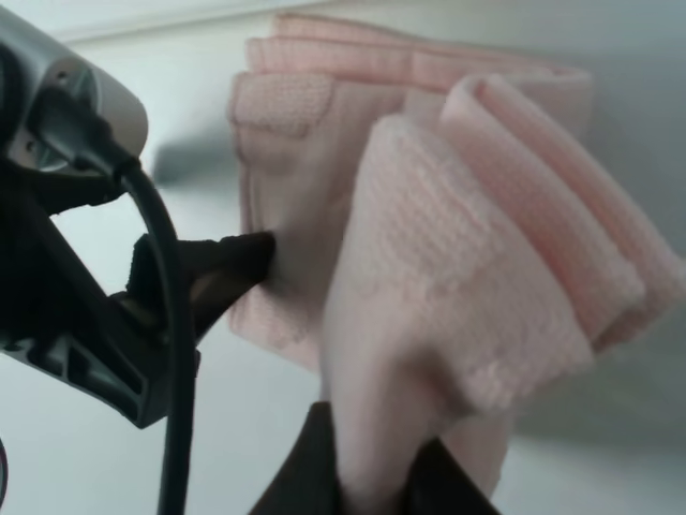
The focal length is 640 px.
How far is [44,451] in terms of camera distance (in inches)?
16.42

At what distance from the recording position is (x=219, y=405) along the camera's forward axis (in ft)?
0.998

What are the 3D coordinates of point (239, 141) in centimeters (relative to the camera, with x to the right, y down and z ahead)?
(-4.1, -4.8, 25.9)

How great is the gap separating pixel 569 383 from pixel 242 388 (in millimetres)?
148

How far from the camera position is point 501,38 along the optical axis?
19.3cm

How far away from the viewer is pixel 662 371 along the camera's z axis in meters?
0.184

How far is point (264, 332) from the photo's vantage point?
27.2 centimetres

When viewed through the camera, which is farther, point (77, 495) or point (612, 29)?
point (77, 495)

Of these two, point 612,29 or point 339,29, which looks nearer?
point 612,29

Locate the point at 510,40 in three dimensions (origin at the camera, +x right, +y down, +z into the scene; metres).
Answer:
(0.050, -0.065, 0.191)

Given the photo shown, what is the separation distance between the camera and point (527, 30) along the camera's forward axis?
18.8 centimetres

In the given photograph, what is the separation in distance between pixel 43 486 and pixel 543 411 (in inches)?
14.01

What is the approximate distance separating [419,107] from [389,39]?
0.086 feet

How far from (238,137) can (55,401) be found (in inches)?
9.19

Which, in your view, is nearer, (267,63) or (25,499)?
(267,63)

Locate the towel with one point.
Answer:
(482, 269)

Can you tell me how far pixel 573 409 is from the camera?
0.202 m

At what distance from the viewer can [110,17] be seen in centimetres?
29.1
